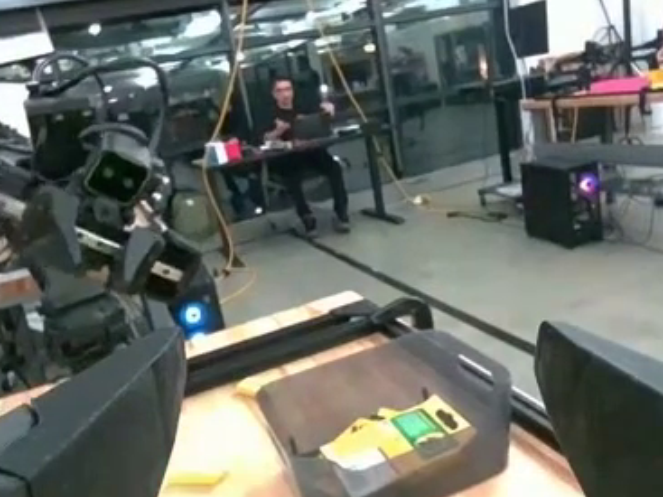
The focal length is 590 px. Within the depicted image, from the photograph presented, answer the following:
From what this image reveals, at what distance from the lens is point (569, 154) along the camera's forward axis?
3.359 metres

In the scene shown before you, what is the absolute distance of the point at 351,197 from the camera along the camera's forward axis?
499.0 cm

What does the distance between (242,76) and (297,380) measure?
4.271 meters

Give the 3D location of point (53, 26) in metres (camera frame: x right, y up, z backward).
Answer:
(-1.964, 1.568, -4.073)

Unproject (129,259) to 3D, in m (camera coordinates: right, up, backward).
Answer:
(-0.157, -0.008, -0.451)

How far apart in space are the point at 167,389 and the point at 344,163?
4.784 metres

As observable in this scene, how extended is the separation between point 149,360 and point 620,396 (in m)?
0.069

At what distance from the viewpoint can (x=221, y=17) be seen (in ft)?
14.483

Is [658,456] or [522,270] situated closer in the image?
[658,456]

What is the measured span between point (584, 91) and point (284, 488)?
9.795ft

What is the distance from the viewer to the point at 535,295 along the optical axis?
2739 millimetres

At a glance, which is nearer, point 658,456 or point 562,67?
point 658,456

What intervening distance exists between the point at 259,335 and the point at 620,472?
0.755 meters

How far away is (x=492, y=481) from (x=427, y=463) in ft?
0.209

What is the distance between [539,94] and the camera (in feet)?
11.077

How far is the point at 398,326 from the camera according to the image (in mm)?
762

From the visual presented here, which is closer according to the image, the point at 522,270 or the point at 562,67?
the point at 522,270

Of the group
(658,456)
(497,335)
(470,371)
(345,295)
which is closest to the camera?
(658,456)

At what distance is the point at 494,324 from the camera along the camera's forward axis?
2.526m

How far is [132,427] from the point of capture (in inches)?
3.17

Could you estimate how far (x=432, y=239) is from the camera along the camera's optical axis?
3.897m

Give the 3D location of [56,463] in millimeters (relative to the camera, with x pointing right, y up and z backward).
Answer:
(-30, -23, -62)

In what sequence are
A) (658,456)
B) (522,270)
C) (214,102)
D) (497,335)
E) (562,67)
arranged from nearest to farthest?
1. (658,456)
2. (497,335)
3. (522,270)
4. (562,67)
5. (214,102)
